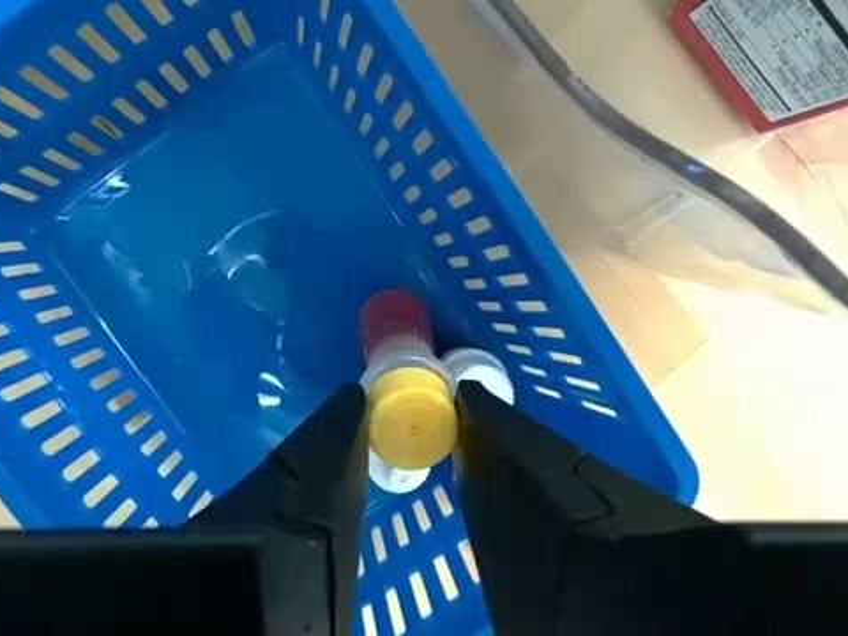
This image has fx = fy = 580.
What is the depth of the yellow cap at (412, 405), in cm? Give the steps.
True span ≈ 1.8 cm
Edge pixels: (412, 368), (412, 469)
Span in the image = 469 - 368 = 101 px
Depth = focal length * true span / span in the image = 580 * 1.8 / 101 = 10.3 cm
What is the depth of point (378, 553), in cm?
15.7
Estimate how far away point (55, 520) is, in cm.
11.3
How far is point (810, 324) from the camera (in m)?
0.168
